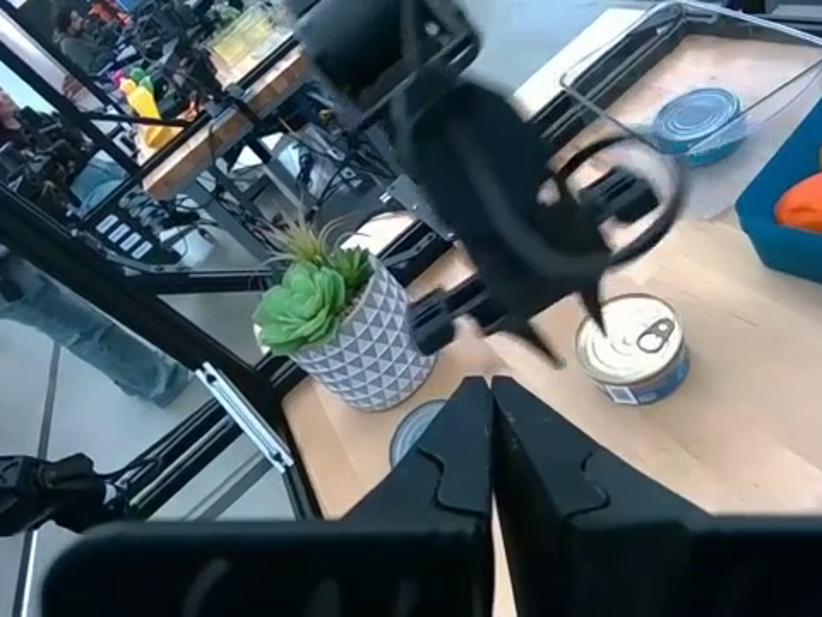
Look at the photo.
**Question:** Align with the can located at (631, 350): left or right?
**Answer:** right

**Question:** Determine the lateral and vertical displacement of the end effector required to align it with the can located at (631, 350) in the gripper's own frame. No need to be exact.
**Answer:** right: 5 inches, down: 5 inches

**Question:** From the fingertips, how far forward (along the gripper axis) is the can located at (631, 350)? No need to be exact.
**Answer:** approximately 12 inches

